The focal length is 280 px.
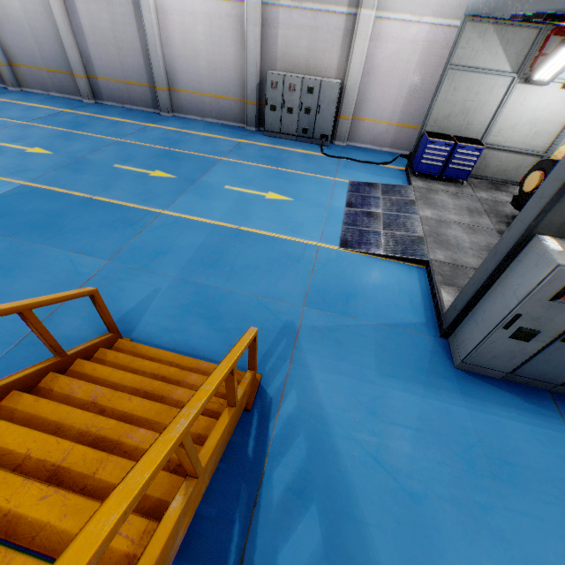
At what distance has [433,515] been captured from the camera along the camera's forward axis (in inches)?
124

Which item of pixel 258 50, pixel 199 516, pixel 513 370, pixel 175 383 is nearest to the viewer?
pixel 199 516

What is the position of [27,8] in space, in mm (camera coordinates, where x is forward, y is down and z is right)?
(11547, -11204, -10410)

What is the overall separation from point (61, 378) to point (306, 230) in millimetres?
5516

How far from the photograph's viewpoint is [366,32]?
31.2 feet

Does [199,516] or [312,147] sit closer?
[199,516]

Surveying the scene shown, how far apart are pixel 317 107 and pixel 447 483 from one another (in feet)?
39.1

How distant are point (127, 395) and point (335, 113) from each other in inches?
471

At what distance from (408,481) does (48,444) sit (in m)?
3.72

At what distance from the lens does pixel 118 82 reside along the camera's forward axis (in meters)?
12.6

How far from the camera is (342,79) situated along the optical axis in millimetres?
10688

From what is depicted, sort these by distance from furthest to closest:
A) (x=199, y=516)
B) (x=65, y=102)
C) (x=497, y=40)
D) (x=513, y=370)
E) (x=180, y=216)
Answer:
1. (x=65, y=102)
2. (x=497, y=40)
3. (x=180, y=216)
4. (x=513, y=370)
5. (x=199, y=516)

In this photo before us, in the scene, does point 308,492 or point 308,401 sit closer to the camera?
point 308,492

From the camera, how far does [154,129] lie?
1147cm

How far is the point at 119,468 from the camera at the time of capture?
223 centimetres

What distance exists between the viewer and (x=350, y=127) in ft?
38.4

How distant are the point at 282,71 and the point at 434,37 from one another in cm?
530

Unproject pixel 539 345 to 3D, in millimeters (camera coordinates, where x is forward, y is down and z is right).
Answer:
(3807, 851, 3468)

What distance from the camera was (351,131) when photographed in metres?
11.8

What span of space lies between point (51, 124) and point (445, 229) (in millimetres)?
14427

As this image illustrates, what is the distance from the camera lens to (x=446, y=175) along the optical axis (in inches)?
373

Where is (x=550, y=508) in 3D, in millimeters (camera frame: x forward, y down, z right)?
(3291, 2638, 3121)

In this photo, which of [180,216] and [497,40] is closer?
[180,216]
